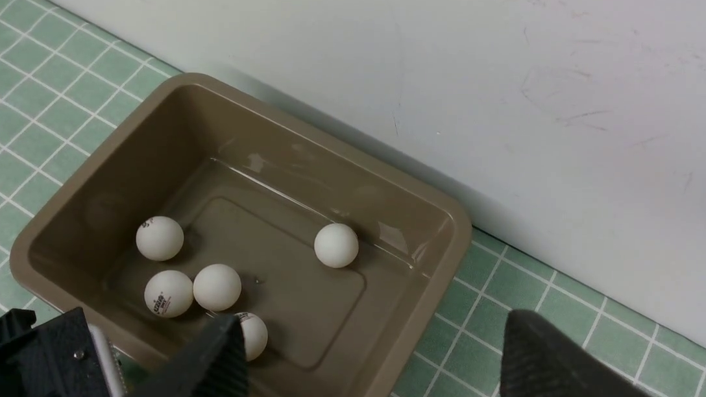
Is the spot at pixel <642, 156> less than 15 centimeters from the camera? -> no
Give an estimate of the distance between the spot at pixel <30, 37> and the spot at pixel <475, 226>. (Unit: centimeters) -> My estimate is 56.3 centimeters.
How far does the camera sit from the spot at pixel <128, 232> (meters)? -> About 0.546 meters.
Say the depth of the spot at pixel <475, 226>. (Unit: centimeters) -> Around 55.4 centimeters.
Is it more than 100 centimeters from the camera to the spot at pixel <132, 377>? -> no
